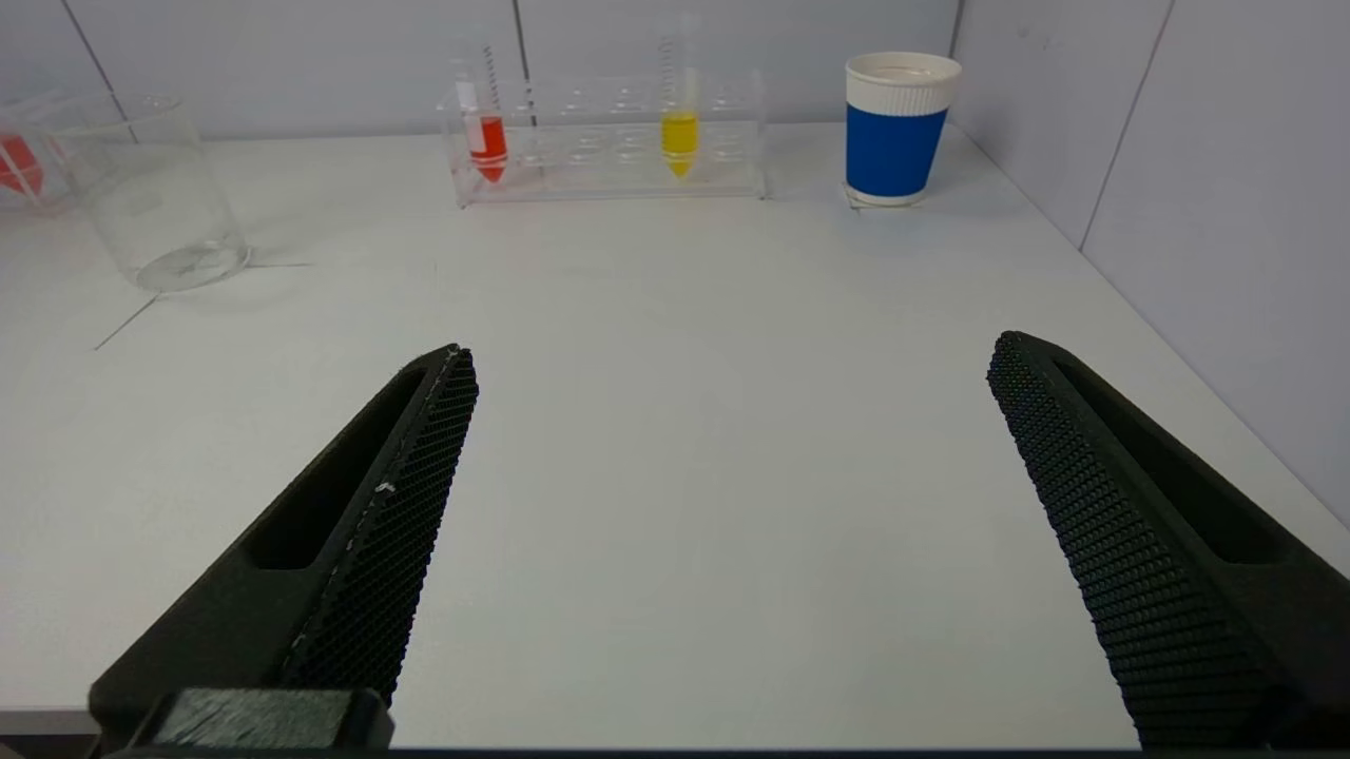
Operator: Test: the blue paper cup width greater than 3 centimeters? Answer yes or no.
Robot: Yes
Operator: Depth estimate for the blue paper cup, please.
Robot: 43.9 centimeters
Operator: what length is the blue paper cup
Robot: 10.9 centimeters
